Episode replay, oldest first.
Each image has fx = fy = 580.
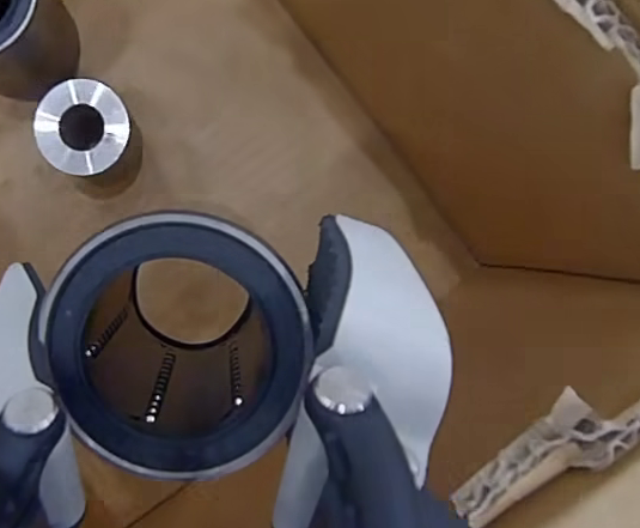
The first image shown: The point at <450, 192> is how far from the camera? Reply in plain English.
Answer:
The depth of the point at <450, 192> is 26.3 centimeters.
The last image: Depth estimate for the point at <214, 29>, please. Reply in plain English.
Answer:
As far as I can tell, the point at <214, 29> is 26.2 centimeters from the camera.
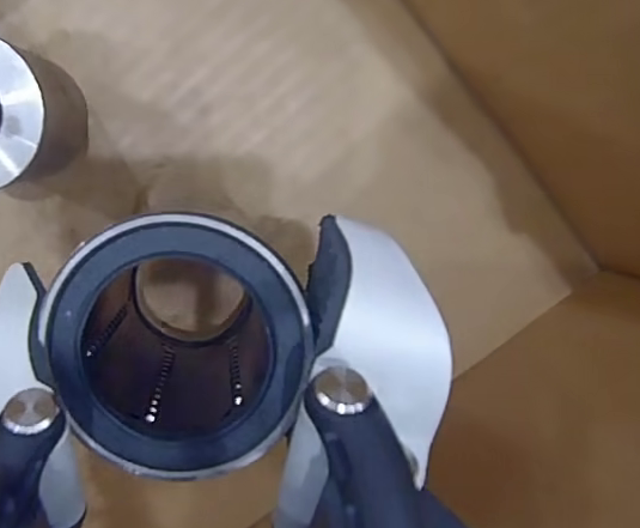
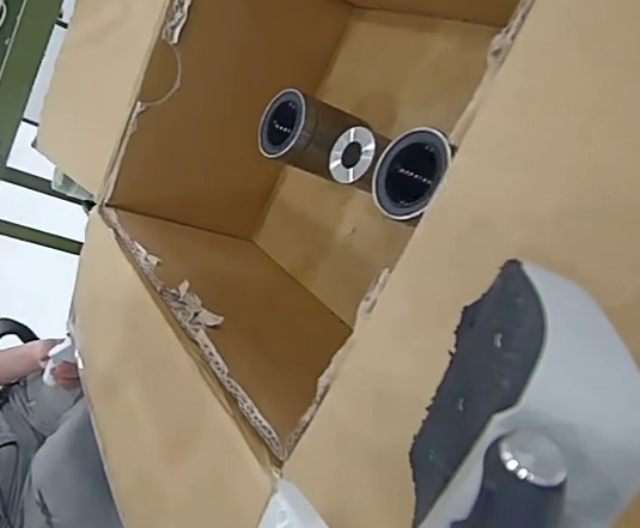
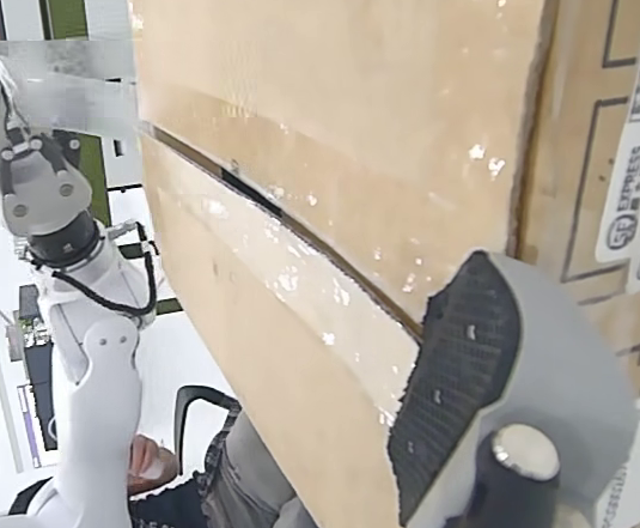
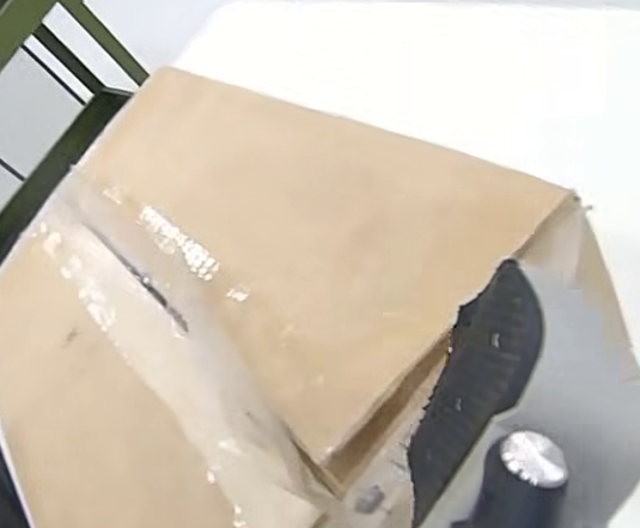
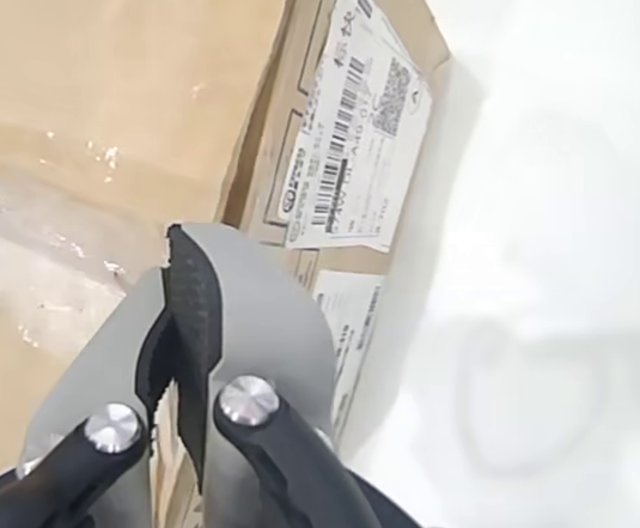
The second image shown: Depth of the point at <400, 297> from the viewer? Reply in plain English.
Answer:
In camera coordinates, the point at <400, 297> has a depth of 9.3 centimeters.
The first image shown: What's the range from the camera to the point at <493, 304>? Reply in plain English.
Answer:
The range from the camera to the point at <493, 304> is 24.3 centimeters.
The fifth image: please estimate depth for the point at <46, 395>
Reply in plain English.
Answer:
The range from the camera to the point at <46, 395> is 27.7 centimeters.
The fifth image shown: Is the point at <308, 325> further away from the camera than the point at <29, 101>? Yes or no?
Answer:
no
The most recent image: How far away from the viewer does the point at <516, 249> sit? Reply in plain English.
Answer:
The point at <516, 249> lies at roughly 28.4 centimeters from the camera.
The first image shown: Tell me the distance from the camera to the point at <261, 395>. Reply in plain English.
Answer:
From the lens, the point at <261, 395> is about 9.5 centimeters away.
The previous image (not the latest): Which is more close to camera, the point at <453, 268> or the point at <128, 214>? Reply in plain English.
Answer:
Weighing the point at <453, 268> against the point at <128, 214> for camera distance, the nearer is the point at <453, 268>.
